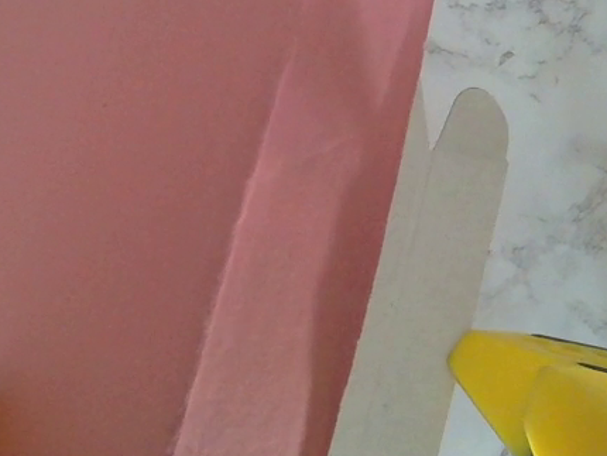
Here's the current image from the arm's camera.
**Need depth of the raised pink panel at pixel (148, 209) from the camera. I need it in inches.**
The raised pink panel at pixel (148, 209) sits about 3.2 inches away.

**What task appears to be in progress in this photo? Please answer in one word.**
Folding

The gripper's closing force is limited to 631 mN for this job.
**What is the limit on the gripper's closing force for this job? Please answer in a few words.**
631 mN

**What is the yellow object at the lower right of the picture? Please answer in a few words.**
A gripper finger

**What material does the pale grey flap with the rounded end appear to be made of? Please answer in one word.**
Cardboard

